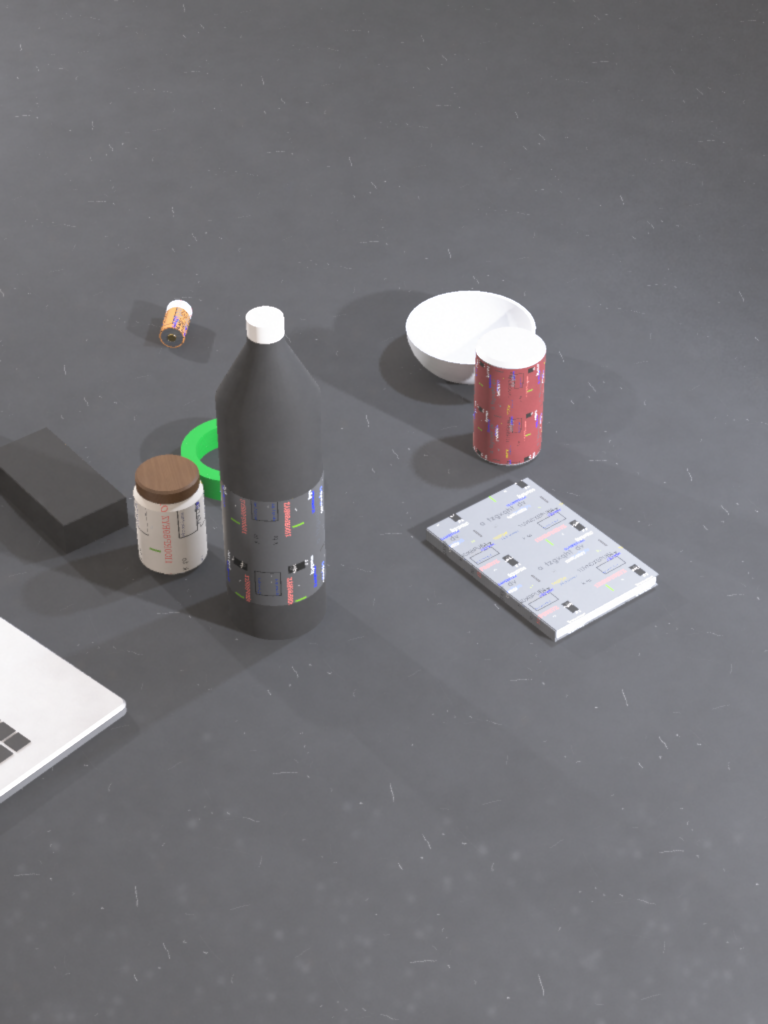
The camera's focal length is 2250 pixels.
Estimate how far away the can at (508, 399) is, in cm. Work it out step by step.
Actual size ≈ 13.3 cm
Endpoints: (507, 465), (511, 327)
Size in pixels = sqrt((511 - 507)^2 + (465 - 327)^2) = 138 px
Depth = focal length * actual size / size in pixels = 2250 * 13.3 / 138 = 216.8 cm
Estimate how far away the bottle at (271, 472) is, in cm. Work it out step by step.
Actual size ≈ 8.6 cm
Endpoints: (220, 476), (322, 470)
Size in pixels = sqrt((322 - 220)^2 + (476 - 470)^2) = 102 px
Depth = focal length * actual size / size in pixels = 2250 * 8.6 / 102 = 189.7 cm
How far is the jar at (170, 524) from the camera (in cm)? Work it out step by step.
Actual size ≈ 10.8 cm
Endpoints: (165, 455), (175, 573)
Size in pixels = sqrt((175 - 165)^2 + (573 - 455)^2) = 118 px
Depth = focal length * actual size / size in pixels = 2250 * 10.8 / 118 = 205.9 cm
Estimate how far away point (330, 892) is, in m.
1.75
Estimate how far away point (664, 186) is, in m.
2.58
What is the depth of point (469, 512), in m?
2.10
